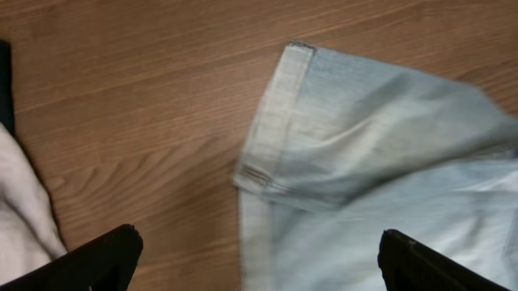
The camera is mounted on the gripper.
Relative to the denim seen at (369, 158), is a leftward gripper move in the camera view a move away from or toward it?
[a] toward
[b] away from
-> b
Would a person facing the camera need to reach to their left to get the denim seen at (369, 158)?
[a] yes
[b] no
-> a
